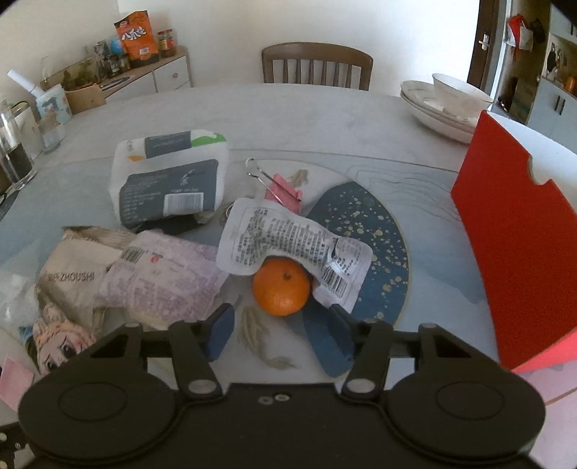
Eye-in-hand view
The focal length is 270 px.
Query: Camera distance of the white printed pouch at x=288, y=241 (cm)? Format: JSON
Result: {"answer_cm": 18.1}
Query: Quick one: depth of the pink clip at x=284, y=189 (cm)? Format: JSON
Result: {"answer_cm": 23.5}
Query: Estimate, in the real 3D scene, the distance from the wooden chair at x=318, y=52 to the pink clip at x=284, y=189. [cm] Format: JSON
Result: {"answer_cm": 97.6}
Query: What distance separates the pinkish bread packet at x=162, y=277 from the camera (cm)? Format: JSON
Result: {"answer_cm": 14.3}
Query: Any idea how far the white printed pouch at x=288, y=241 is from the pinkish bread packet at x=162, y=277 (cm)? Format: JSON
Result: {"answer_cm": 8.5}
